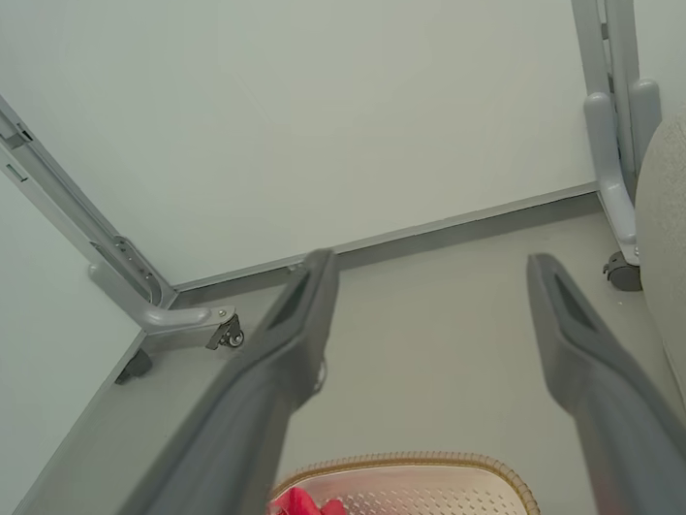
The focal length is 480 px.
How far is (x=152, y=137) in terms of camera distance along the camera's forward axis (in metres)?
0.900

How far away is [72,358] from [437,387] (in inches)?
25.57

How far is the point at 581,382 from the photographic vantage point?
77 millimetres

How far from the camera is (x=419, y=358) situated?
0.763 meters

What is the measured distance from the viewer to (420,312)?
2.738 feet

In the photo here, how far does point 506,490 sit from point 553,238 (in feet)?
1.691

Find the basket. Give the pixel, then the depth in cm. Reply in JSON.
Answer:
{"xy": [463, 485], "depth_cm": 45.6}

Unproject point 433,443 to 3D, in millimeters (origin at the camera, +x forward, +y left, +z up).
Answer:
(646, -123, -250)

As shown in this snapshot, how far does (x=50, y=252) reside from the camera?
0.911 meters

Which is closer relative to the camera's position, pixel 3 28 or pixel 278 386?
pixel 278 386

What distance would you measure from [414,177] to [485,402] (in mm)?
395

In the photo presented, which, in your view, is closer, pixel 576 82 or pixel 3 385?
pixel 576 82

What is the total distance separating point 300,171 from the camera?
87.8 cm

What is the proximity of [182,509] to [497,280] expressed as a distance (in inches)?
31.22

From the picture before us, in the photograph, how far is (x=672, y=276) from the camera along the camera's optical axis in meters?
0.363

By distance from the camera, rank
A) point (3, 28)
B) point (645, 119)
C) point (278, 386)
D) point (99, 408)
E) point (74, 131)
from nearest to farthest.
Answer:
1. point (278, 386)
2. point (645, 119)
3. point (3, 28)
4. point (74, 131)
5. point (99, 408)

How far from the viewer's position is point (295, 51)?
2.420 ft

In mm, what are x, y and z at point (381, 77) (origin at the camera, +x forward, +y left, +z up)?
(730, -60, 283)
